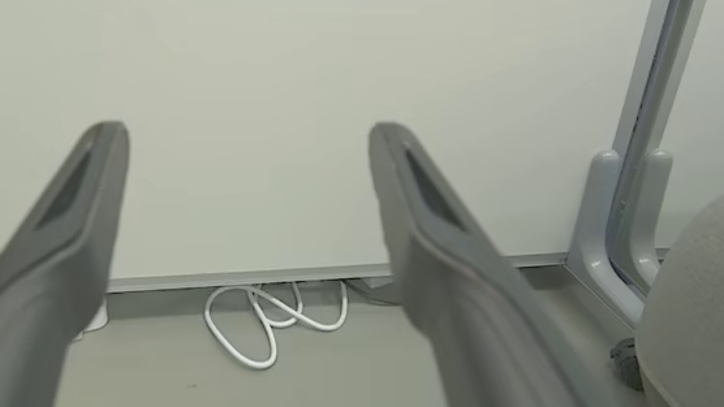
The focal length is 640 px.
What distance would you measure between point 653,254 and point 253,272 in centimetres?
58.2

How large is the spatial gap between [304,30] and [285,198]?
0.220 m

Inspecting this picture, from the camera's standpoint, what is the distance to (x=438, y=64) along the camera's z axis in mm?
771

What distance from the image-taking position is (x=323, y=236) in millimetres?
857

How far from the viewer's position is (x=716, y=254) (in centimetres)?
64.7

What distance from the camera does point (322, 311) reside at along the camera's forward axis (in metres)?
0.926

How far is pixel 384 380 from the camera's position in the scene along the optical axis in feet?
2.741

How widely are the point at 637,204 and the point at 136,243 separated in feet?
2.263

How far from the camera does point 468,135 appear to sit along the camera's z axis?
0.837 metres

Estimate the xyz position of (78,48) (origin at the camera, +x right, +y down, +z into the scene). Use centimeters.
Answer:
(-30.5, -16.5, 64.1)

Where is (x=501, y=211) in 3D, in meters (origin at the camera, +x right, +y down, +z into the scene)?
(0.187, 0.007, 0.914)

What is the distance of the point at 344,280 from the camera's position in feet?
3.190

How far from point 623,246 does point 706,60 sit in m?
0.286

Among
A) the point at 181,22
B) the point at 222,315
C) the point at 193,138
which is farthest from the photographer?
the point at 222,315

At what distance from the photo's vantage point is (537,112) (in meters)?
0.846

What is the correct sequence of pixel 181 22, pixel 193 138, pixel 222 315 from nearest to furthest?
pixel 181 22 → pixel 193 138 → pixel 222 315

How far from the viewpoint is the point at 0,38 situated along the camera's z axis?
0.612m

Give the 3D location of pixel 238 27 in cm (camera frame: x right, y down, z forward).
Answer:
(-13.4, -19.4, 67.9)

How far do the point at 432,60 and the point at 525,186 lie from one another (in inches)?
9.43

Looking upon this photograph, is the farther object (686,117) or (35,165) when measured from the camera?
(686,117)

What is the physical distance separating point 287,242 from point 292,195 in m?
0.070

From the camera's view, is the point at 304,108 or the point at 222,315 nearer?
the point at 304,108
